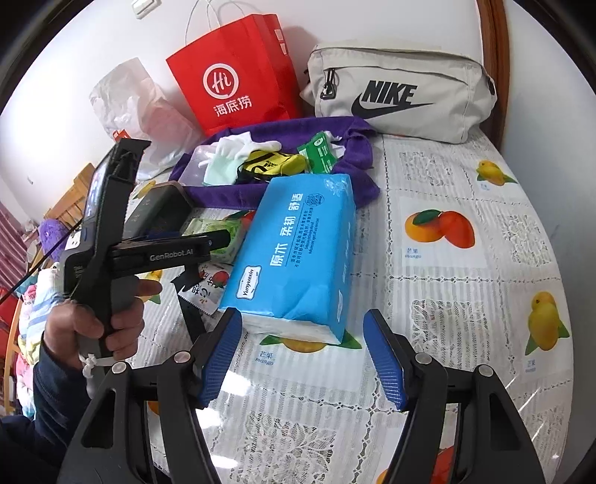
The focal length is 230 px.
Operator: What's the depth to the blue tissue pack at <298, 250> in cm? Return JSON.
Robot: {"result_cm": 17.3}
Operator: Need depth of the spot at <253, 282> from the camera. I need it in cm. Return JSON.
Robot: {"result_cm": 16.7}
Operator: What's the spatial distance between the grey Nike bag at <402, 93> and the blue tissue pack at <298, 250> in cm? Return JSON.
Robot: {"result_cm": 32.6}
Operator: The grey Nike bag at <402, 93> — depth in cm? Return JSON.
Robot: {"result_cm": 28.1}
Operator: So how far away from us is the spot at <197, 367> in this picture in cm? Return JSON.
Robot: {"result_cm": 7.0}
Operator: Depth of the spot at <332, 89> from the viewer in cm? Return JSON.
Robot: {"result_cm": 33.7}
Operator: For this image, determine the depth of the spot at <230, 227>. I need it in cm. Return JSON.
Robot: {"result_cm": 26.1}
Operator: Which one's further back, the spot at <167, 247> or the spot at <301, 141>? Return JSON.
Robot: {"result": "spot at <301, 141>"}
